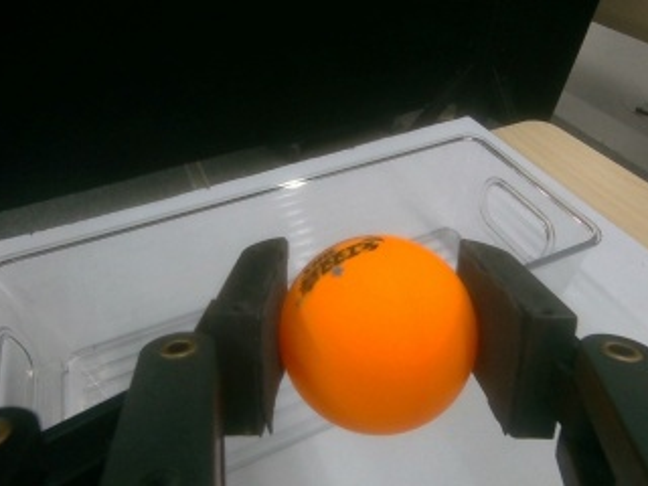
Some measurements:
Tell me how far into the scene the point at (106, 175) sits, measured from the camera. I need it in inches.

48.1 in

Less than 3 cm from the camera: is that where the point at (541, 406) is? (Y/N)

N

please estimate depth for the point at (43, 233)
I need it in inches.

12.2 in

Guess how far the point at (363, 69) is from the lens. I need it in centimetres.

126.8 cm

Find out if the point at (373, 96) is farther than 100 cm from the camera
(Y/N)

Y

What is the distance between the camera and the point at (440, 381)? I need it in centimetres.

7.3 cm

